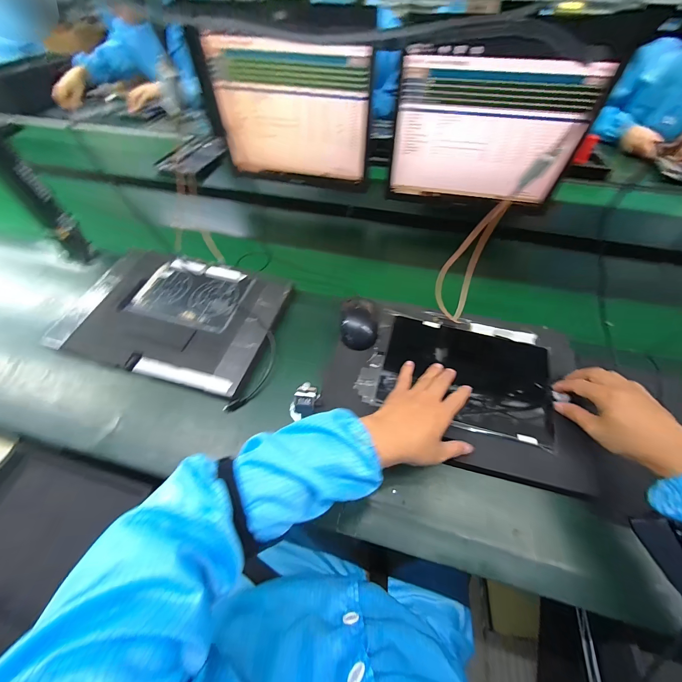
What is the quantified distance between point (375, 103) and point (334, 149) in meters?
0.127

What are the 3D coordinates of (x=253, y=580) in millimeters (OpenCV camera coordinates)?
(-131, 360, 445)

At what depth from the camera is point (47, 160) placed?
32.94 inches

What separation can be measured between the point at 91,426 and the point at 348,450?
1.384 feet

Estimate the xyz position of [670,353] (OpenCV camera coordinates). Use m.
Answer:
(1.313, 0.049, 1.178)

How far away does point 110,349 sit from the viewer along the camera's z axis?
1.690 ft

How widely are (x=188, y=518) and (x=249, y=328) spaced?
12.80 inches

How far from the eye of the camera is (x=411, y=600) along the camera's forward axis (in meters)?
0.475

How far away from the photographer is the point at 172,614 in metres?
0.208

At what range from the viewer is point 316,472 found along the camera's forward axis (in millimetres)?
301

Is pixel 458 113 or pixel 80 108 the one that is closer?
pixel 458 113

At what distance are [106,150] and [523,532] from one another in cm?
145.2

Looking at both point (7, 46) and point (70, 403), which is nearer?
point (70, 403)

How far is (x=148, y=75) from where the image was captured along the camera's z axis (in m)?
1.451

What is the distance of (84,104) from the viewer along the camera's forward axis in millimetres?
1255

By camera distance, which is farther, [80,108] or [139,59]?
[139,59]

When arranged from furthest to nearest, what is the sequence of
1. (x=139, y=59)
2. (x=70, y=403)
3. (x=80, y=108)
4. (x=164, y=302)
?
(x=139, y=59) > (x=80, y=108) > (x=164, y=302) > (x=70, y=403)

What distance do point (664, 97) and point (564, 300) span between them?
3.009ft

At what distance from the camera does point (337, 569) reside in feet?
1.577

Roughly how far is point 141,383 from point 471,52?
77.9cm

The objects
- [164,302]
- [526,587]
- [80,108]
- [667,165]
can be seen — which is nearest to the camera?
[526,587]

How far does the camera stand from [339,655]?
11.77 inches

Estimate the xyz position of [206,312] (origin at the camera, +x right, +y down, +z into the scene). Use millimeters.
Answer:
(-249, -53, 547)
